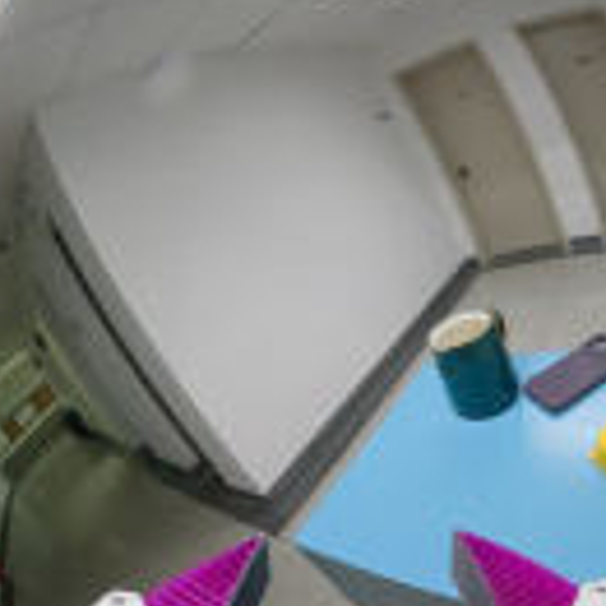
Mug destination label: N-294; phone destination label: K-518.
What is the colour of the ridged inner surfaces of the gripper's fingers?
The ridged inner surfaces of the gripper's fingers are magenta.

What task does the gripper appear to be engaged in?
Approaching objects on a tabletop

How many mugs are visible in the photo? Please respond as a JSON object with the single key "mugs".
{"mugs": 1}

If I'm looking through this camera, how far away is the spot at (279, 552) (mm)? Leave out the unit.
1572

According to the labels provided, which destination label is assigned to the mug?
The destination label assigned to the mug is N-294.

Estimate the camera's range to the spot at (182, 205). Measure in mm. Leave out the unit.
1986

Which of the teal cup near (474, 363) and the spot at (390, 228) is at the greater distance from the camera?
spot at (390, 228)

